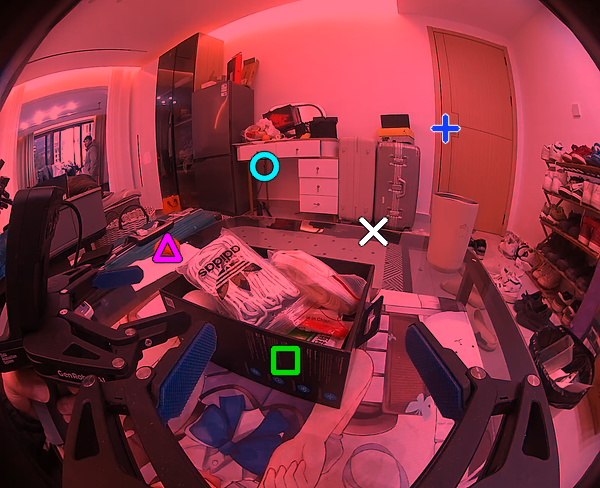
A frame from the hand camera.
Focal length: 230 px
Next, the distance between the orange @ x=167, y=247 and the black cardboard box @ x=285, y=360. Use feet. About 1.2 ft.
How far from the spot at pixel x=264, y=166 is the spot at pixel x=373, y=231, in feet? About 6.9 ft.
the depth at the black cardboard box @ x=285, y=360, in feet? About 0.5 ft.
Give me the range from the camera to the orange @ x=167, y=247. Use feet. About 1.3 ft.
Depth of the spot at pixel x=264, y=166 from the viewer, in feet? About 7.6 ft.
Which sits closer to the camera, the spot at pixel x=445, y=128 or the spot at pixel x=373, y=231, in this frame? The spot at pixel x=373, y=231.
